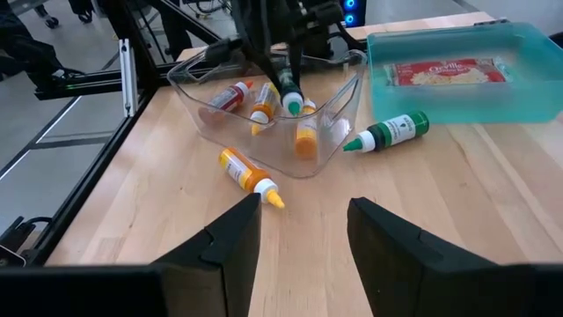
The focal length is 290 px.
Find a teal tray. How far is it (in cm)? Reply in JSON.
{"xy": [522, 100], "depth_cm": 36.7}
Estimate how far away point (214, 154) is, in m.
0.435
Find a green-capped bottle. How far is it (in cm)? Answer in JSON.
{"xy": [390, 132], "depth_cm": 37.3}
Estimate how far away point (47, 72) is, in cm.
62.9
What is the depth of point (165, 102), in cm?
57.1
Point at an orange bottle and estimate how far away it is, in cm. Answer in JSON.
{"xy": [251, 176], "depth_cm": 34.4}
